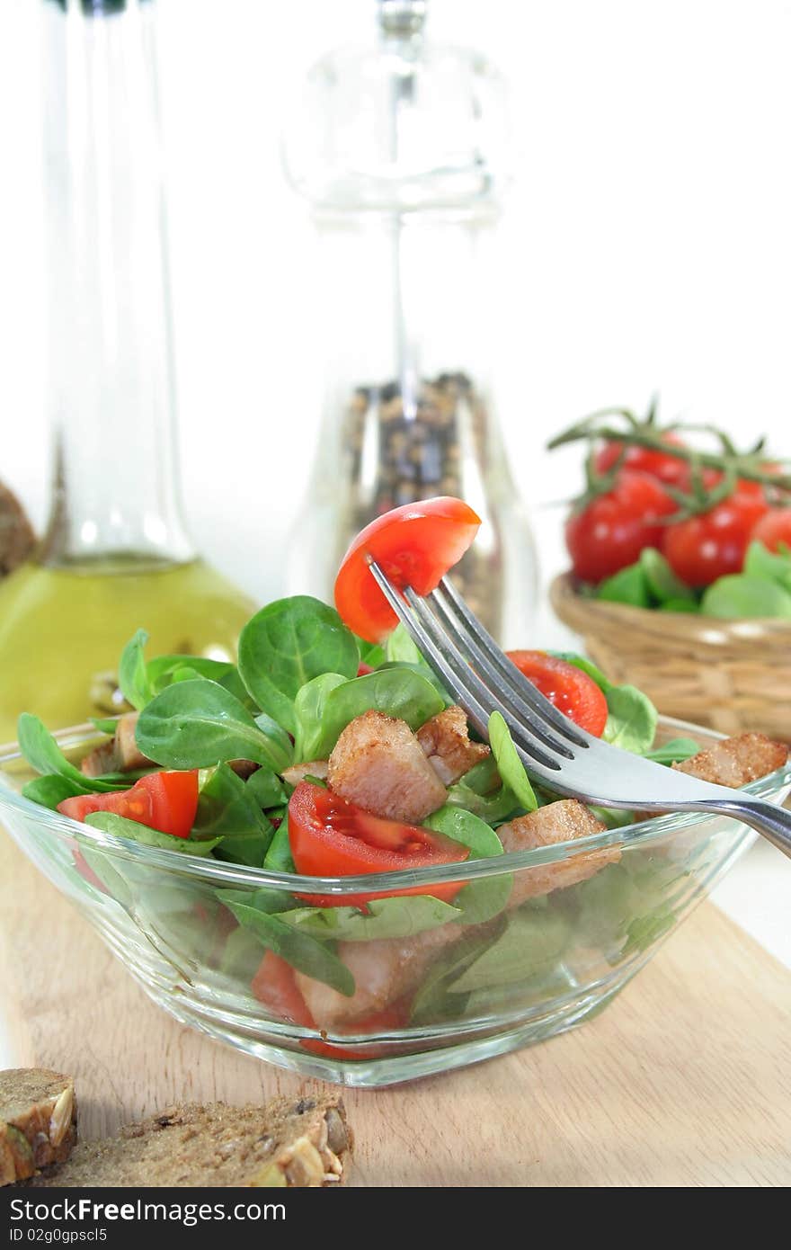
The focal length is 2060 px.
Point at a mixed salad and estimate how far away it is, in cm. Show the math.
Position in the image: (368, 805)
Endpoints: (25, 718), (662, 893)
Size in pixels = sqrt((662 - 25)^2 + (893 - 718)^2) = 661 px
Physical size ≈ 13.8 cm
Distance = focal length * physical size / size in pixels = 2060 * 13.8 / 661 = 43.0 cm
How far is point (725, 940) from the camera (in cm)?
52.2
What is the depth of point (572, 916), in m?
0.423
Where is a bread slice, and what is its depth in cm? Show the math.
Position in the image: (217, 1147)
Endpoints: (31, 1182), (349, 1134)
Size in pixels = sqrt((349 - 31)^2 + (1182 - 1134)^2) = 322 px
Physical size ≈ 6.4 cm
Distance = focal length * physical size / size in pixels = 2060 * 6.4 / 322 = 40.9 cm
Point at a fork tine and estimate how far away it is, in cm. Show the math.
Position in the image: (460, 673)
Endpoints: (370, 563), (553, 775)
Size in pixels = sqrt((553 - 370)^2 + (775 - 563)^2) = 280 px
Physical size ≈ 6.1 cm
Distance = focal length * physical size / size in pixels = 2060 * 6.1 / 280 = 44.9 cm
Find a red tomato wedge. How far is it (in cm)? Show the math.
Position in the image: (361, 846)
Endpoints: (288, 825), (461, 883)
Size in pixels = sqrt((461 - 288)^2 + (883 - 825)^2) = 182 px
Physical size ≈ 3.6 cm
Distance = focal length * physical size / size in pixels = 2060 * 3.6 / 182 = 40.7 cm
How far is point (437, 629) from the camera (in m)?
0.455
